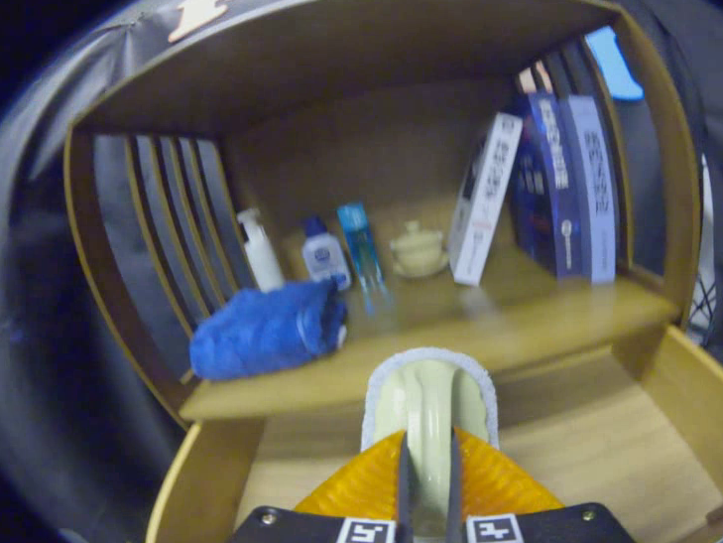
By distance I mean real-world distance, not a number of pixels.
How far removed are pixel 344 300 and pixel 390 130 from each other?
1.068ft

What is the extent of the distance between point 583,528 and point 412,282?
0.43m

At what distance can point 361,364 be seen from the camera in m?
0.29

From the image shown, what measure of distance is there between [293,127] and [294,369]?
1.455 feet

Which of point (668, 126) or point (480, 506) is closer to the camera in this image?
point (480, 506)

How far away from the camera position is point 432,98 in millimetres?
473

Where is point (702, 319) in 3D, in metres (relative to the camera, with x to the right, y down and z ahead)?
(1.445, 0.174, 0.797)

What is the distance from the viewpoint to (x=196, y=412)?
27.5cm

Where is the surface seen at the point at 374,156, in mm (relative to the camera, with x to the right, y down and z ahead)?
(13, -220, 513)

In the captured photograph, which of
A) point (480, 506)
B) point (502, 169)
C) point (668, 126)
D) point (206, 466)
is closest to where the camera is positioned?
point (480, 506)

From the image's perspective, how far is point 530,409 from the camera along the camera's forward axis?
0.30 metres

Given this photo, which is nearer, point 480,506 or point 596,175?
point 480,506

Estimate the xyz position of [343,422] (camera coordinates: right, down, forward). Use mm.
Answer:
(-30, 212, 366)

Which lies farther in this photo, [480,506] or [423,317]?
[423,317]

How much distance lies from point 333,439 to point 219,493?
6.51 inches

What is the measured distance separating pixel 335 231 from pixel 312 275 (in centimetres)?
9.7

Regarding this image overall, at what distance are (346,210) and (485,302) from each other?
241mm

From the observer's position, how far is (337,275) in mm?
511

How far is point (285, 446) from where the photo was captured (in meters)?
0.35

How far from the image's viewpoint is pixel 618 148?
0.25m

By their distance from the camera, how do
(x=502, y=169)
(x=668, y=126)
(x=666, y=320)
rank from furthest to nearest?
(x=502, y=169), (x=666, y=320), (x=668, y=126)

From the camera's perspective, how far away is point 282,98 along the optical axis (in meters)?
0.42

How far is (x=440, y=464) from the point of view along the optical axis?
0.11 m
